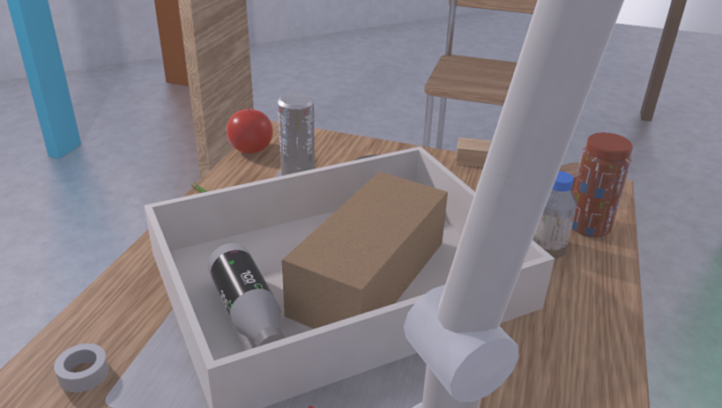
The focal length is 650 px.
how far apart the point at (33, 270) and the box @ (364, 252)
A rough figure will do.
They're about 1.9 m apart.
How far apart are the can @ (296, 133) and the point at (219, 141) in real space, point to point? A rough figure will do.
Looks like 1.7 m.
Give the depth of the can @ (296, 133) relative to the camera. A rough figure will do.
Close to 1.0 m.
So how far away from us is the box @ (364, 252) in this picture? A rough figure will do.
Close to 0.7 m.
how far between the point at (443, 58) and the block @ (472, 152)
A rough figure will do.
Somewhere around 1.8 m.
